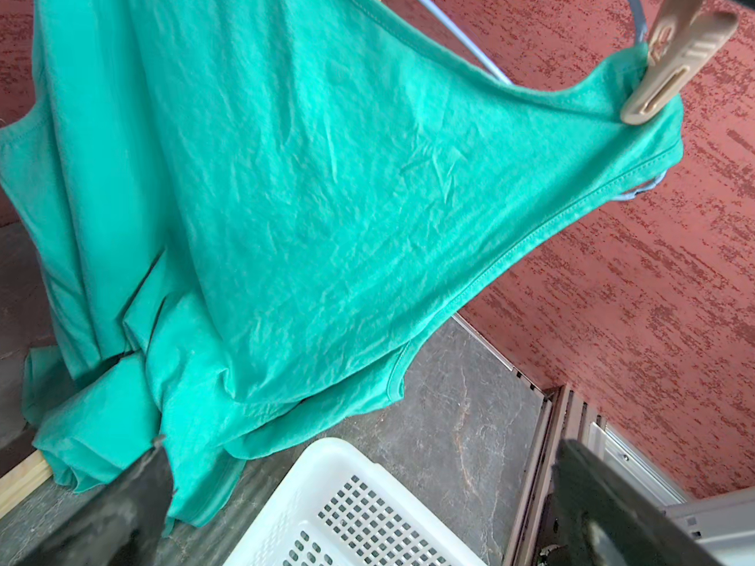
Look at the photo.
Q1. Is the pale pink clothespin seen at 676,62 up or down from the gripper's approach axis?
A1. up

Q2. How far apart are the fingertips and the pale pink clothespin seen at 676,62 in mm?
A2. around 193 millimeters

